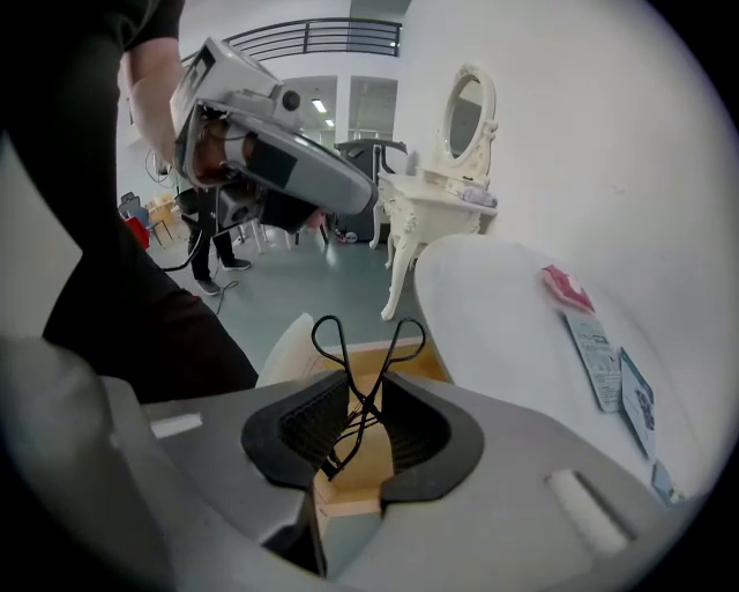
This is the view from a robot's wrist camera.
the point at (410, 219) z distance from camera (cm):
68.7
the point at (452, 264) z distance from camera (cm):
23.8
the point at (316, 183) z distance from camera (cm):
8.5
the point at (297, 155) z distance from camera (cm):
7.6
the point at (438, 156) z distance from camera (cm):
104.1
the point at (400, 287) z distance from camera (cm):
95.7
